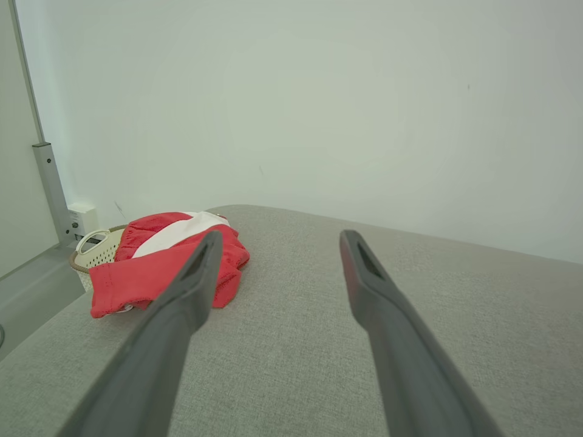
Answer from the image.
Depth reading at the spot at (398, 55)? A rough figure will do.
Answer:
0.54m.
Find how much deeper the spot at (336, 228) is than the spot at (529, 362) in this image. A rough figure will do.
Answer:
0.21m.
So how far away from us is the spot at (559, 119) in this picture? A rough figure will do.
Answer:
0.52m.
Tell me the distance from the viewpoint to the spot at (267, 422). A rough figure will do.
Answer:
0.21m.
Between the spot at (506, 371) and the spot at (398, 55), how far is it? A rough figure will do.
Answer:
0.51m.
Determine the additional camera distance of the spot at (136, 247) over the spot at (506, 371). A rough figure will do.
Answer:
0.09m.
